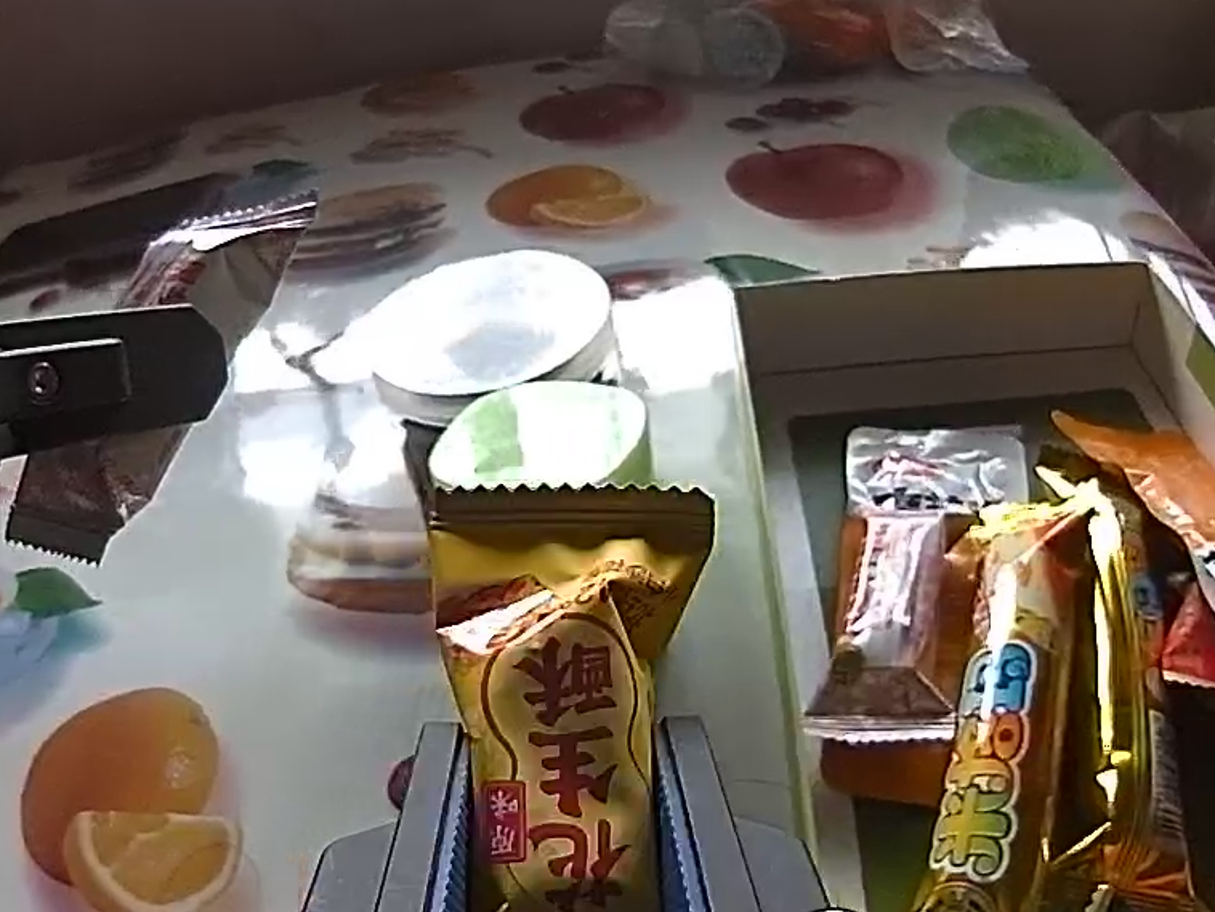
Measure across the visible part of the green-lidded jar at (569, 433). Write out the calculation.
Actual size ≈ 4.9 cm
Edges: (439, 437), (648, 431)
Size in the image = √((648 − 439)² + (437 − 431)²) = 209 px
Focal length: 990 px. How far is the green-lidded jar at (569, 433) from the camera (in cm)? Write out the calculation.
Distance from the camera = focal length × actual size ÷ size in the image = 990 × 4.9 ÷ 209 = 23.2 cm
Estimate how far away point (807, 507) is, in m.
0.273
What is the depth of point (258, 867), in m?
0.222
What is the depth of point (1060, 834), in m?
0.175
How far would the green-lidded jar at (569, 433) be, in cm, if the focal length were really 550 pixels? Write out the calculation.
Distance from the camera = focal length × actual size ÷ size in the image = 550 × 4.9 ÷ 209 = 12.9 cm
